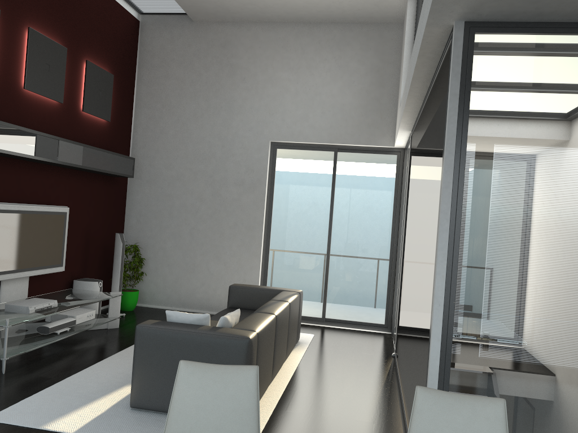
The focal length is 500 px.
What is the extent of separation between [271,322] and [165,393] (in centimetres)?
107

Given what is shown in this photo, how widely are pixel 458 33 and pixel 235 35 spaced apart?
18.2 feet

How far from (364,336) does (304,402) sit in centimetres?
283

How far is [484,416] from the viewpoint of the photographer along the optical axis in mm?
1786

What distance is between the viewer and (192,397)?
192cm

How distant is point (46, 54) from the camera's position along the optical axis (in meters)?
5.74

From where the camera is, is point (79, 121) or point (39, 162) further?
point (79, 121)

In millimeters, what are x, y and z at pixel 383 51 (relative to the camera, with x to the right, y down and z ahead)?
(1378, -2415, 7297)

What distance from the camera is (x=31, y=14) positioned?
554 cm

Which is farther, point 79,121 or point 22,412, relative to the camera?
point 79,121

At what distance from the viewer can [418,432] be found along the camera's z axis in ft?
5.96

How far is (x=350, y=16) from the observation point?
714 cm

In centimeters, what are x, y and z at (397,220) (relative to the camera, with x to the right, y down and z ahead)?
(159, 6, 733)

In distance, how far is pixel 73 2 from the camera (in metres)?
6.24

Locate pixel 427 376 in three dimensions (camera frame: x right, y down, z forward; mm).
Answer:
(772, 892, 2790)

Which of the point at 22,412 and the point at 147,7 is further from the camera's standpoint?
the point at 147,7

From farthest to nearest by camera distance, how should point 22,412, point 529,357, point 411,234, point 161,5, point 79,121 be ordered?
point 161,5 → point 79,121 → point 411,234 → point 22,412 → point 529,357

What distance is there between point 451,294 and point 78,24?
587cm

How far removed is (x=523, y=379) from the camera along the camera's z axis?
8.72ft

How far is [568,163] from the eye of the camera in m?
2.64

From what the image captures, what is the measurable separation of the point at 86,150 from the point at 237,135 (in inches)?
90.0

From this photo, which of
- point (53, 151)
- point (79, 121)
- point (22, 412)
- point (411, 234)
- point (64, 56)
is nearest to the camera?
point (22, 412)

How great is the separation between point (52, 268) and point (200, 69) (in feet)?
12.2
